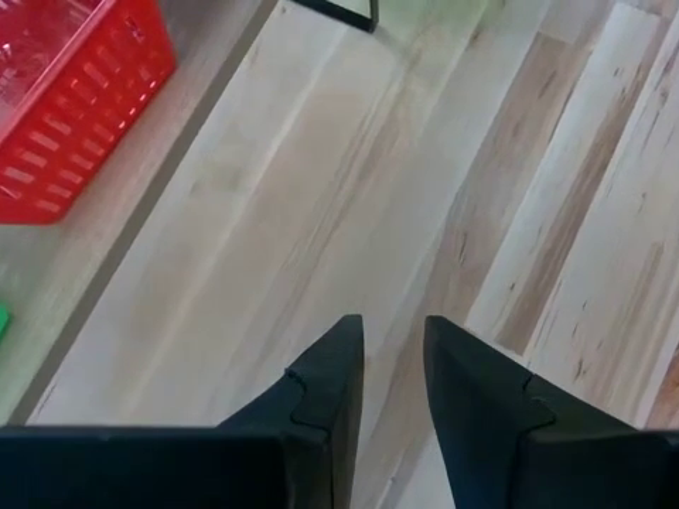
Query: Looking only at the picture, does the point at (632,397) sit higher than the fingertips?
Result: No.
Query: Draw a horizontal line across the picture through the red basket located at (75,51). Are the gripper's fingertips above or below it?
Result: The gripper's fingertips appear below the red basket located at (75,51) in the picture.
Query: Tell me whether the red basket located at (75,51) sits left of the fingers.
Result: yes
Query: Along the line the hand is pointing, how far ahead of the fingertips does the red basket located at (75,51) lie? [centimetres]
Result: About 5.9 cm, forward only.
